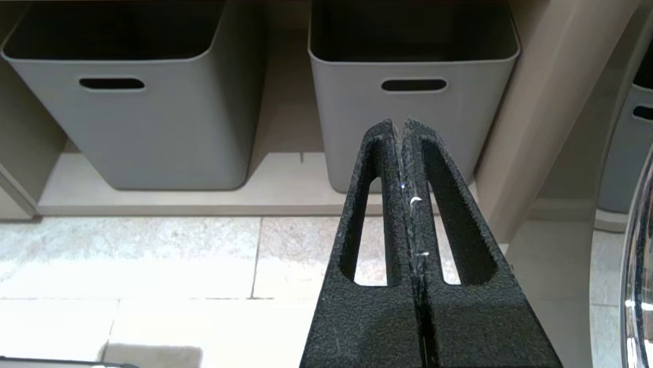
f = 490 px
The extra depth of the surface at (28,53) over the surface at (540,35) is 4.8 inches.
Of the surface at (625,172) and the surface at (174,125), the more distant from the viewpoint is the surface at (174,125).
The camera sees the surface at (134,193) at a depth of 33.3 inches.
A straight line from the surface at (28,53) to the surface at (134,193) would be 11.1 inches long.
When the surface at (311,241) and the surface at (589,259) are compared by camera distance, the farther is the surface at (311,241).
